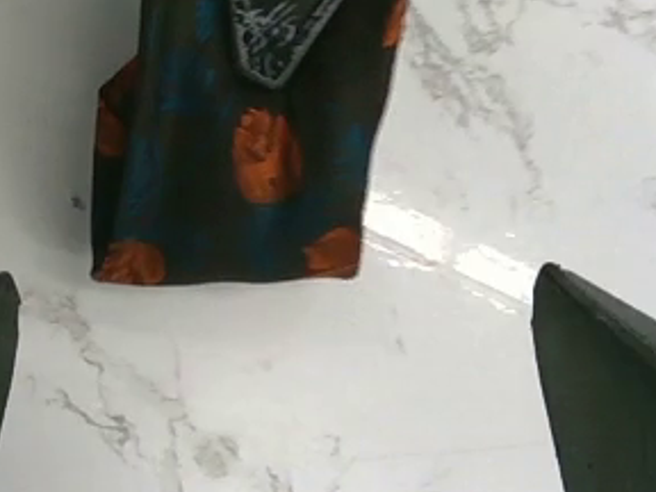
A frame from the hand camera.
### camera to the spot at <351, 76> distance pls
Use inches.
Roughly 8.7 in.

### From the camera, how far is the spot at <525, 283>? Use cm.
That's 30.9 cm.

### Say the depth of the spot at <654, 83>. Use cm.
32.9 cm from the camera.

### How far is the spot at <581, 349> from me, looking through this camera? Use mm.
About 128 mm from the camera.

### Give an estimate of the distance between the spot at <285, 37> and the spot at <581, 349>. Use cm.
Around 12.0 cm, point to point.

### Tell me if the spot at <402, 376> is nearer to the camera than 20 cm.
no

